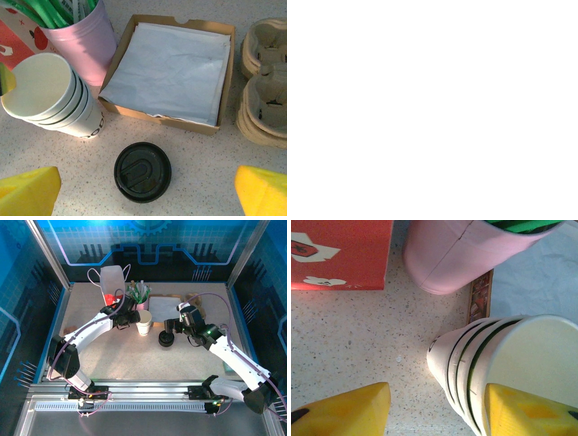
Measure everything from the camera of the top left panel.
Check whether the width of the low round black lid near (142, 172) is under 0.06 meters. no
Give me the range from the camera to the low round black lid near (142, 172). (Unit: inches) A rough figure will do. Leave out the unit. 10
